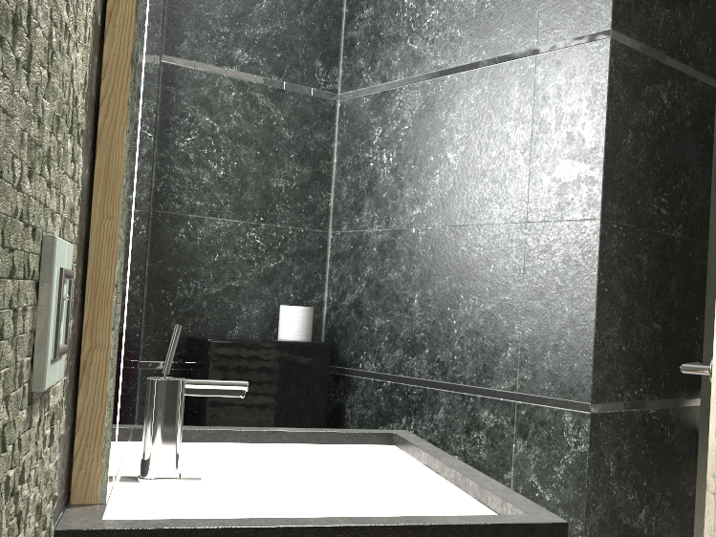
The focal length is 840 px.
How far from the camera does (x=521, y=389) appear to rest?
8.60 ft

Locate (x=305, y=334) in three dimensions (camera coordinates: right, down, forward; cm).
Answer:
(-20, 25, 322)

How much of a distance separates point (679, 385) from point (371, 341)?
115cm

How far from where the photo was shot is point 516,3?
9.11 ft

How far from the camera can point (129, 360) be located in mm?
1378

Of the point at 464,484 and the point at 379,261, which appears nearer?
the point at 464,484

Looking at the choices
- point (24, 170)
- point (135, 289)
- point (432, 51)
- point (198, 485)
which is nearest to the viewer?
point (24, 170)

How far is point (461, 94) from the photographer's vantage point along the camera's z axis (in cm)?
295

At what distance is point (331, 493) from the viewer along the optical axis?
68.9 inches

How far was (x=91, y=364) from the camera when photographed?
106 centimetres

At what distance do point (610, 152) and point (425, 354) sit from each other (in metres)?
0.98

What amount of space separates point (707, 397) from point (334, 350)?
1448 millimetres

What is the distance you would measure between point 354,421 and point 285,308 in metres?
0.52

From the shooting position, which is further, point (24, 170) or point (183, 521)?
point (183, 521)

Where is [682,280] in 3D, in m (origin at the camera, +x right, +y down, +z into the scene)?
(1.09, 0.04, 2.73)

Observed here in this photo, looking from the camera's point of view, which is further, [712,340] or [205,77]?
[205,77]

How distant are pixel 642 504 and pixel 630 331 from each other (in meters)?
0.57

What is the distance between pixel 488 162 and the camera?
111 inches

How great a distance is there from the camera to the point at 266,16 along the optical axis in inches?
132

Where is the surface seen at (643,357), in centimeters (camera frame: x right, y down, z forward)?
(91, 28, 259)

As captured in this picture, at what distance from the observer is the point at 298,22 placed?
3.43 meters

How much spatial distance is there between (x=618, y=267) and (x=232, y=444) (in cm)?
136

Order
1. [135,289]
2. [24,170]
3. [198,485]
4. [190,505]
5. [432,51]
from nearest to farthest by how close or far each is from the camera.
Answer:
[24,170], [190,505], [198,485], [135,289], [432,51]
